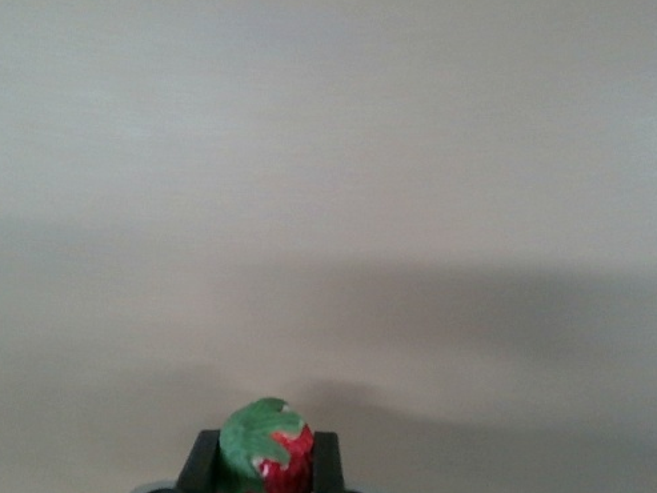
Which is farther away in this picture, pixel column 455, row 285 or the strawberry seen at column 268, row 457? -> Pixel column 455, row 285 lies farther out.
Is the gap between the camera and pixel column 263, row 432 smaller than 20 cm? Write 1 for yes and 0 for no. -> 1
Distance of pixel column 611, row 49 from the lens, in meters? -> Somewhere near 0.180 m.
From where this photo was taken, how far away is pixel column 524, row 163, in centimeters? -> It's 18.5 cm away.
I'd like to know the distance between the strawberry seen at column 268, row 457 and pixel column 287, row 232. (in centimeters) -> It's about 8.5 cm.
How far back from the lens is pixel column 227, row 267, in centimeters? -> The depth is 19.3 cm.
